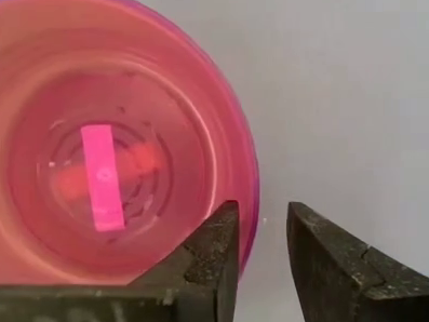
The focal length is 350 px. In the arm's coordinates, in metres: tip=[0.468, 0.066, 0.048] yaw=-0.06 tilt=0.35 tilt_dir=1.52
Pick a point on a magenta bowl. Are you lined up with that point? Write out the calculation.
Magenta bowl: pixel (66, 144)
Going straight down, the gripper lands at: (256, 204)
Offset right in the picture ≈ -0.071 m
Offset up in the picture ≈ 0.023 m
Picture right, in the arm's axes = (cos(yaw), sin(yaw)) = (cos(-0.06), sin(-0.06)) = (0.998, -0.060)
Picture up, in the arm's axes = (-sin(yaw), cos(yaw)) = (0.060, 0.998)
Move = offset right × picture right + offset up × picture up = -0.071 × (0.998, -0.060) + 0.023 × (0.060, 0.998) = (-0.069, 0.027) m
New position = tip + move = (0.468, 0.066) + (-0.069, 0.027) = (0.399, 0.093) m
Distance to move = √((-0.069)² + 0.027²) = 0.074 m
Lined up (within 0.02 m)? 0.074 ≥ 0.02, so no
